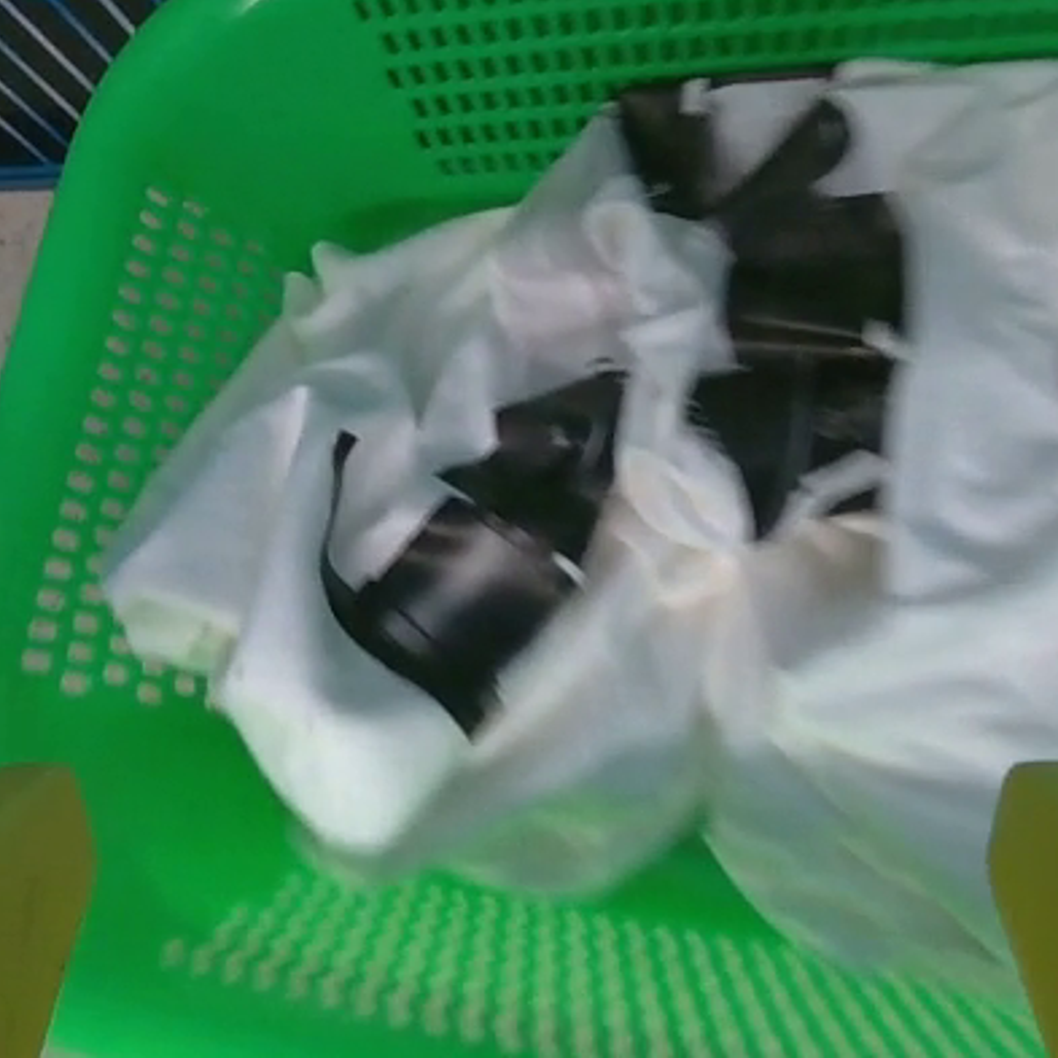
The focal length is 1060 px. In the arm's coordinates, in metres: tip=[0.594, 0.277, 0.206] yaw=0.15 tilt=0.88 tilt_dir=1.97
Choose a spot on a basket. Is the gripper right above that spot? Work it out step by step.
Basket: pixel (370, 76)
Spot straight below the gripper: (737, 831)
Error right in the image ≈ -0.082 m
Error up in the image ≈ 0.196 m
Image right, in the arm's axes = (cos(yaw), sin(yaw)) = (cos(0.15), sin(0.15)) = (0.989, 0.149)
Image up, in the arm's axes = (-sin(yaw), cos(yaw)) = (-0.149, 0.989)
Move = error right × image right + error up × image up = -0.082 × (0.989, 0.149) + 0.196 × (-0.149, 0.989) = (-0.110, 0.182) m
Goal = tip + move = (0.594, 0.277) + (-0.110, 0.182) = (0.484, 0.459) m
Length of the move = √((-0.110)² + 0.182²) = 0.213 m
Lined up (within 0.02 m)? 0.213 ≥ 0.02, so no
